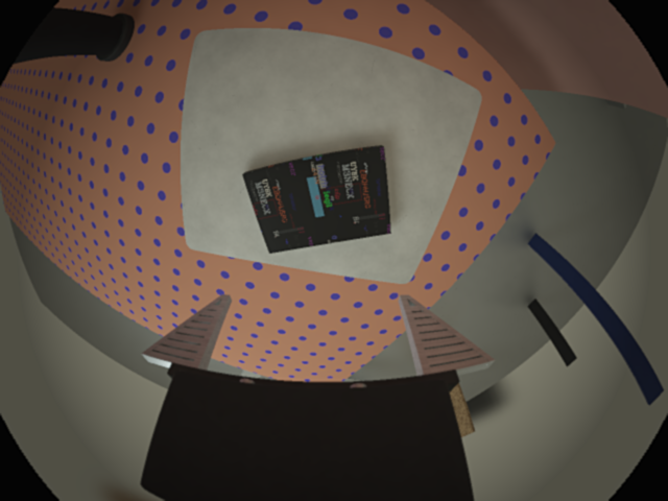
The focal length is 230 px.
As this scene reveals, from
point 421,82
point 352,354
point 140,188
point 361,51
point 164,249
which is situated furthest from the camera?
point 352,354

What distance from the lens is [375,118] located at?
267 mm

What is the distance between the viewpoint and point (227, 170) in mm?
296

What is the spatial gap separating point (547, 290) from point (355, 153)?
9.181 ft

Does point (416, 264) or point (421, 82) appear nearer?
point (421, 82)

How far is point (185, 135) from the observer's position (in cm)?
26.0

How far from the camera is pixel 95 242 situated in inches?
13.48

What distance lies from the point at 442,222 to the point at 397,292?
16.2 cm

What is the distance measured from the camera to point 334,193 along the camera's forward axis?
310mm

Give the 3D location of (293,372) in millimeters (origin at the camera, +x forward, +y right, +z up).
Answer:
(600, -117, -353)

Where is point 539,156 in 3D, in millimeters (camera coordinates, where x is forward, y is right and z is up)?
(280, 378, 174)

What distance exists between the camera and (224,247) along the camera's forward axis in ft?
1.20

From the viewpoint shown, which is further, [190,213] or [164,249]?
[164,249]

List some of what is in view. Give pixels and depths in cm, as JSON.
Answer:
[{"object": "book", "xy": [321, 198], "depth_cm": 31.3}]

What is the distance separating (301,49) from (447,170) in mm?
268

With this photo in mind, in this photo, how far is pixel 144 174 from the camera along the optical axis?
0.28 meters

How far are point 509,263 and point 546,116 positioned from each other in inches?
45.83

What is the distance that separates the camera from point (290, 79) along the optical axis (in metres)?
0.23
